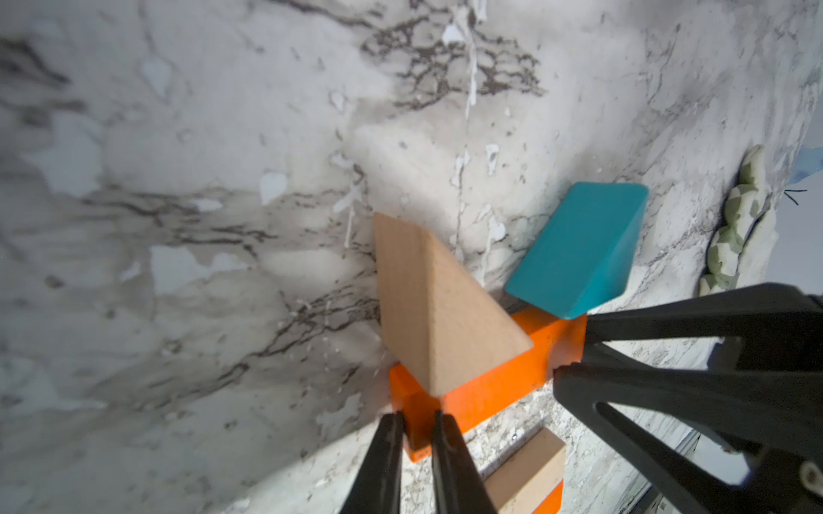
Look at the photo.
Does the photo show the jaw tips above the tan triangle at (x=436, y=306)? no
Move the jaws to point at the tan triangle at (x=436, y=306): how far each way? 0.5 cm right and 5.0 cm up
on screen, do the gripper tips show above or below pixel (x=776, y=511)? above
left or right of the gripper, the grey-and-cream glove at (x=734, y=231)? right
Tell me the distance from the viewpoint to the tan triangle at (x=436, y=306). 6.5 cm
